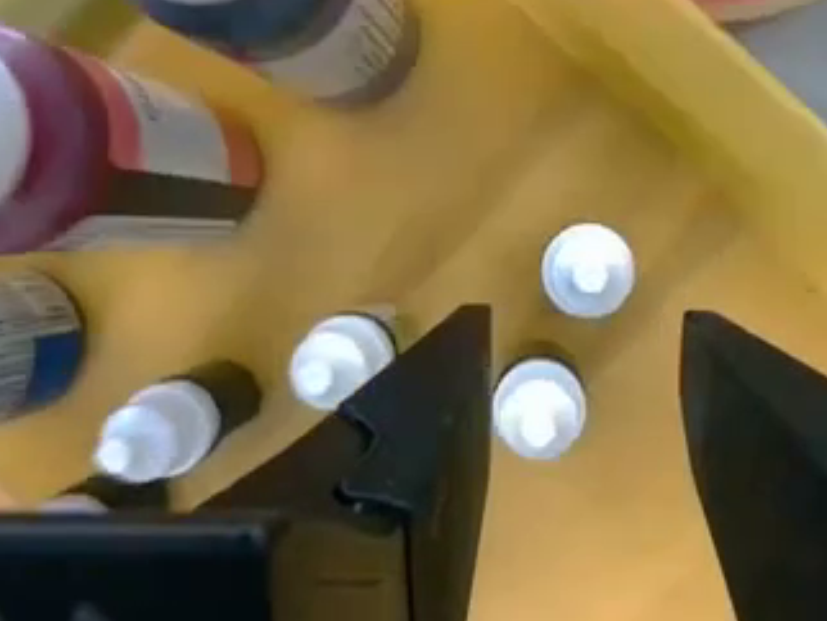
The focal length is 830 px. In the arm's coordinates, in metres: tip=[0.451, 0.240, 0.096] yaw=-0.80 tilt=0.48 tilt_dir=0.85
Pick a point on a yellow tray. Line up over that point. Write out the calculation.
Yellow tray: pixel (545, 124)
Spot straight below the gripper: (586, 337)
Error right in the picture: about -0.008 m
Error up in the picture: about 0.049 m
Picture right, in the arm's axes = (cos(yaw), sin(yaw)) = (cos(-0.80), sin(-0.80)) = (0.697, -0.717)
Picture up, in the arm's axes = (-sin(yaw), cos(yaw)) = (0.717, 0.697)
Move = error right * picture right + error up * picture up = -0.008 * (0.697, -0.717) + 0.049 * (0.717, 0.697) = (0.030, 0.040) m
Target = tip + move = (0.451, 0.240) + (0.030, 0.040) = (0.481, 0.280) m
Distance to move = sqrt(0.030^2 + 0.040^2) = 0.050 m
Lined up before the move (within 0.02 m)? 0.050 >= 0.02, so no
